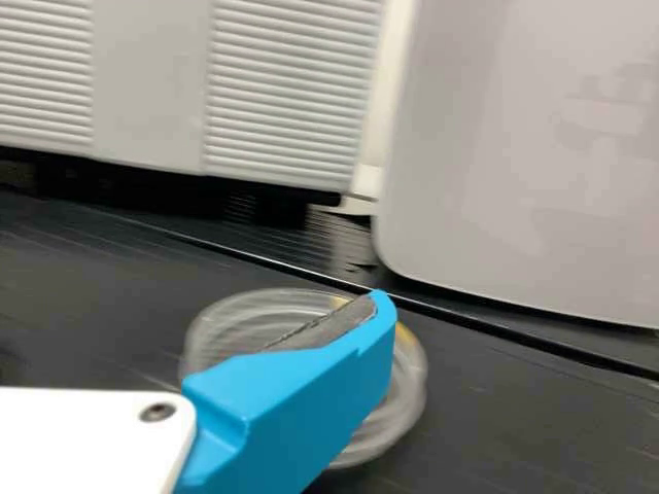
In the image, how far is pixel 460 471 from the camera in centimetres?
15.6

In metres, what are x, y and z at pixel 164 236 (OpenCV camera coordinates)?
(-0.121, -0.007, 0.329)

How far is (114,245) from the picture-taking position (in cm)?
29.7

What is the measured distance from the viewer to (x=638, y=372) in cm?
24.7

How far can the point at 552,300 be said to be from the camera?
28.4 centimetres

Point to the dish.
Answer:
[242, 325]

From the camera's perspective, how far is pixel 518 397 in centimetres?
20.3

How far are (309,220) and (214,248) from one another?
12.2cm

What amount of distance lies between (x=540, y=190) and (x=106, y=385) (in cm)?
23.8

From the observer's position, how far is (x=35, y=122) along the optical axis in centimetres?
35.2

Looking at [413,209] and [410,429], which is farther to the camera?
[413,209]

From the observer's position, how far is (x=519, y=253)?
276mm

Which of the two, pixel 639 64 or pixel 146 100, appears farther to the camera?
pixel 146 100

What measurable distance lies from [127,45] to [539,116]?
288 mm

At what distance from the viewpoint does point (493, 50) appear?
0.778 ft

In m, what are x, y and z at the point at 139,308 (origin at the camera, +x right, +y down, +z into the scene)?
(-0.096, 0.031, 0.226)

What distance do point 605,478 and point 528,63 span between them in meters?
0.193

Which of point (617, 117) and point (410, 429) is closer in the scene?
point (410, 429)
